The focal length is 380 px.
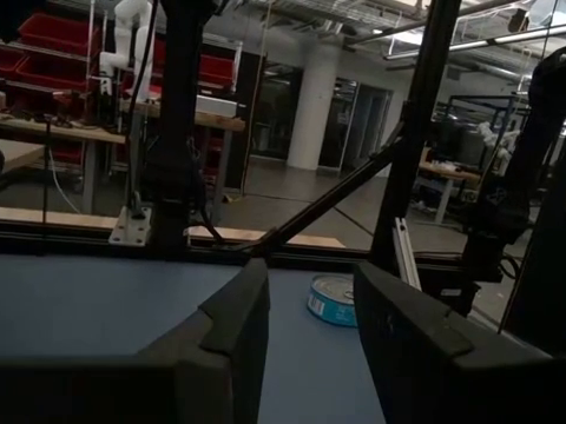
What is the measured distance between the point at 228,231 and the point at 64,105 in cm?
261.0

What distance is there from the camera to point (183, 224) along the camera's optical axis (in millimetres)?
572

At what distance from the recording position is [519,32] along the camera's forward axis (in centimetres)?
441.4

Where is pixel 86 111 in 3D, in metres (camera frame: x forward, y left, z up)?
(2.767, 1.431, 0.735)

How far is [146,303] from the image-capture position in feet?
1.452

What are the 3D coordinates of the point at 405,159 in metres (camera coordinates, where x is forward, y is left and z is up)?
(0.625, -0.200, 0.086)

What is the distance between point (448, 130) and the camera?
205.97 inches

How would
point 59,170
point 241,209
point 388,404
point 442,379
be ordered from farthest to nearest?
point 241,209 > point 59,170 > point 388,404 > point 442,379

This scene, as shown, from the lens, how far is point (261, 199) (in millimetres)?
4322

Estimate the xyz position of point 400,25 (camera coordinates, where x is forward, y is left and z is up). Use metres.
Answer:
(5.100, -1.569, 2.500)

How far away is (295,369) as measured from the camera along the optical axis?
1.232 ft

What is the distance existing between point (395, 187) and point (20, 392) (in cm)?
64.3

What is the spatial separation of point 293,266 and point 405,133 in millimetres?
281

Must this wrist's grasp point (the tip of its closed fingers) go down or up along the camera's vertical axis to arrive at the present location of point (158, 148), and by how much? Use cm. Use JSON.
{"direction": "up", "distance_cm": 10.6}

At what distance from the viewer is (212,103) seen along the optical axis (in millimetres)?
2532

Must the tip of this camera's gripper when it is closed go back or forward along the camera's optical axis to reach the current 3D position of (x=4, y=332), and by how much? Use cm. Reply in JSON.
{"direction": "forward", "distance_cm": 23.8}

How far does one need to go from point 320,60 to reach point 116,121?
3.265 meters

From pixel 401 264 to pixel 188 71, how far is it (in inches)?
17.15

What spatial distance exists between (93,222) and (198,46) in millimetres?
333

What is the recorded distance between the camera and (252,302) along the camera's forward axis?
7.9 centimetres

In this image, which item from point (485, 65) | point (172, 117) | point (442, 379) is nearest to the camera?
point (442, 379)

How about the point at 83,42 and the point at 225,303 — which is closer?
the point at 225,303

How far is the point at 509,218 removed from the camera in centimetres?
71.4

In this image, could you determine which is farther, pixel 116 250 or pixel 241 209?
pixel 241 209

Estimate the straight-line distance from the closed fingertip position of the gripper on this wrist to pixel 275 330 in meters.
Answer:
0.347

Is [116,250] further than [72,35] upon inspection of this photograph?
No

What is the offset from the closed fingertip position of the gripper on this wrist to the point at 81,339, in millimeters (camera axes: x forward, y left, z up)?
(249, 201, -102)
